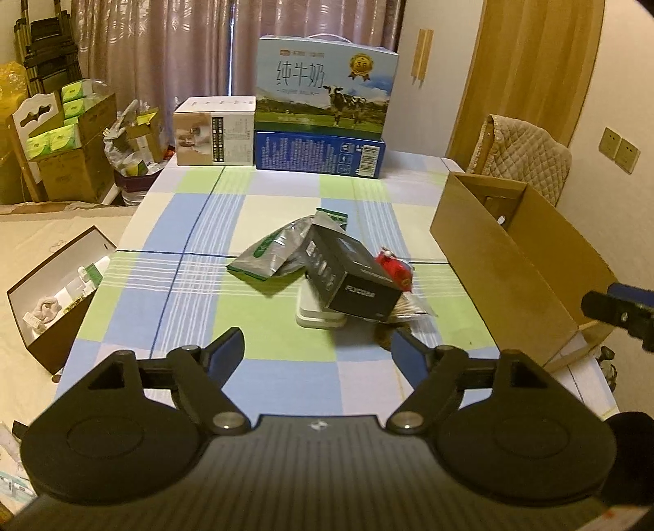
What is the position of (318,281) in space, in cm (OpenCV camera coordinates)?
(0.0, 2.3, 33.0)

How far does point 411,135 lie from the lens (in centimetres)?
113.5

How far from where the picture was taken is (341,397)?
30.5cm

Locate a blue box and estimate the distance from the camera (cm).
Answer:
[319, 153], 63.0 cm

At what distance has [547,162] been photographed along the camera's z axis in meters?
0.78

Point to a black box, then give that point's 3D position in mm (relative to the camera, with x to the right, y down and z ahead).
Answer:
(354, 278), at (34, 18, 293)

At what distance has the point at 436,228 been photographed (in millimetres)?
527

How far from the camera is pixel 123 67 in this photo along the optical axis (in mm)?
1196

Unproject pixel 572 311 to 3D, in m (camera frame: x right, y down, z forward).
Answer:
(0.458, 0.094, 0.404)

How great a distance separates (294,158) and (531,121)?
2.579ft

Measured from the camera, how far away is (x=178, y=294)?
384 mm

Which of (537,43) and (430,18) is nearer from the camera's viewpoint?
(537,43)

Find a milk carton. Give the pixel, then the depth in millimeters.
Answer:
(325, 100), 553 millimeters

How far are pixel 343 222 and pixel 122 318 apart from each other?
354mm

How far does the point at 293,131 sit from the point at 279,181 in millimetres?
111

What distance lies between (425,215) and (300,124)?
317mm

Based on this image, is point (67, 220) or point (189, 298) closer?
point (189, 298)

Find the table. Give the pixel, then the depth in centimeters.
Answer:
(196, 229), 48.2 centimeters

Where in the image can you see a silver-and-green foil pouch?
(272, 251)

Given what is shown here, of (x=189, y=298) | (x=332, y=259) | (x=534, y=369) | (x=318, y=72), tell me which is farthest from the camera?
(x=318, y=72)

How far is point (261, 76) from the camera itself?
1.674 feet

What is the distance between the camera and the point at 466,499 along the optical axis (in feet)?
0.12

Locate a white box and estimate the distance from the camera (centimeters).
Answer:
(215, 131), 58.5 centimeters
